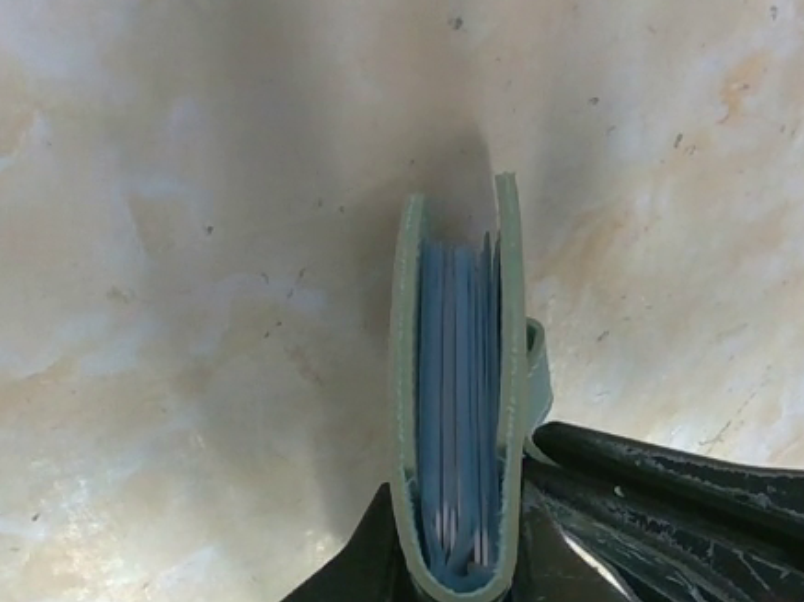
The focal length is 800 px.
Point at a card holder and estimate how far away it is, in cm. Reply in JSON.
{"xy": [459, 376], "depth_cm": 11.1}
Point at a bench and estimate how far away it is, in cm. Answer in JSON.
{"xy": [37, 232], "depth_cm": 11.1}
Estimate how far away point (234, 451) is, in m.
0.152
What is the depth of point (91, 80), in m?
0.104
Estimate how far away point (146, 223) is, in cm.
11.8
